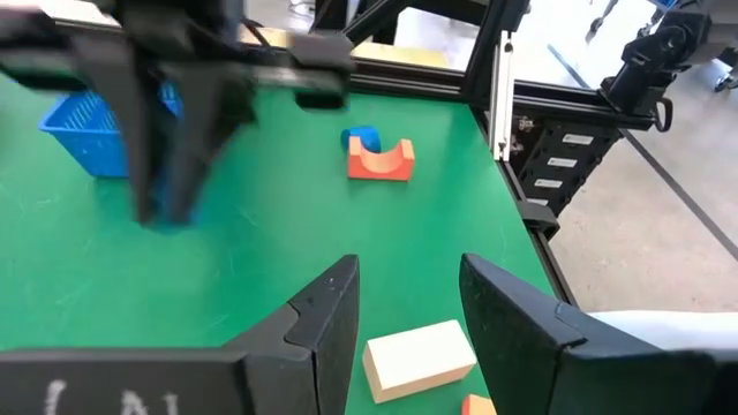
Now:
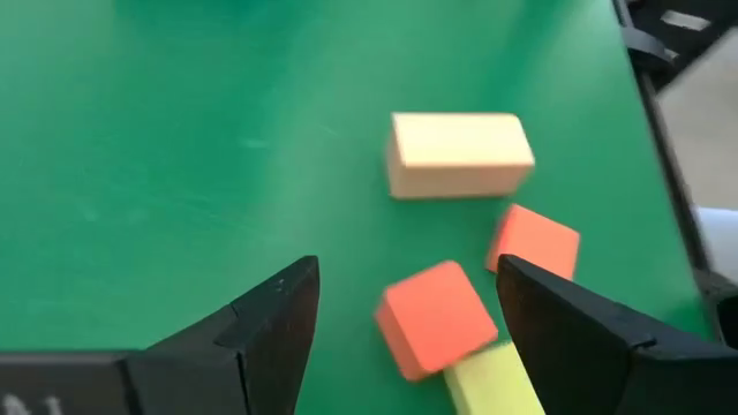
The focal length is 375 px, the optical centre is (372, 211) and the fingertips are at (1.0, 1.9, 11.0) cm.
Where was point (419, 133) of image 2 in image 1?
[388, 352]
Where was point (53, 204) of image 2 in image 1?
out of view
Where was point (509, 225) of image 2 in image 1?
[466, 410]
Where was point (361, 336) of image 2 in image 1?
out of view
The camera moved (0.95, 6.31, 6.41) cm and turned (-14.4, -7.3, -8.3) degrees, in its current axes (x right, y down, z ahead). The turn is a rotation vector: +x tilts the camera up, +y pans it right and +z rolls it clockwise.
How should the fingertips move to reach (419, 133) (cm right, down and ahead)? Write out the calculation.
In image 1: (388, 352)
Lens distortion: small
Corrected for the turn = (388, 352) rotated by (14.4, 7.3, 8.3) degrees = (421, 257)
Parallax in y = 257 − 133 = 124 px
Pixels from centre = 257 − 211 = 46 px
Depth = (focal length × move down − pixels from centre × move ahead) / parallax = (375 × 6.31 − 46 × 6.41) / 124 = (2366.25 − 294.86) / 124 = 2071.39 / 124 = 16.7 cm
Right of the camera = (x − centre x) × depth / focal length = (419 − 372) × 16.7 / 375 = 2.1 cm
Down from the camera = (y − centre y) × depth / focal length = (133 − 211) × 16.7 / 375 = -3.5 cm
Offset = (right, down, depth) − fingertips = (2.1, -3.5, 16.7) − (1.0, 1.9, 11.0) = (1.1, -5.4, 5.7) cm
Between the fingers? no
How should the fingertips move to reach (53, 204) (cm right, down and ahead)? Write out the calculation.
In image 1: out of view, so can't triangulate
Estimated depth ≈ 15.7 cm
Right of the camera = (x − centre x) × depth / focal length = (53 − 372) × 15.7 / 375 = -13.4 cm
Down from the camera = (y − centre y) × depth / focal length = (204 − 211) × 15.7 / 375 = -0.3 cm
Offset = (right, down, depth) − fingertips = (-13.4, -0.3, 15.7) − (1.0, 1.9, 11.0) = (-14.4, -2.2, 4.7) cm
Between the fingers? no
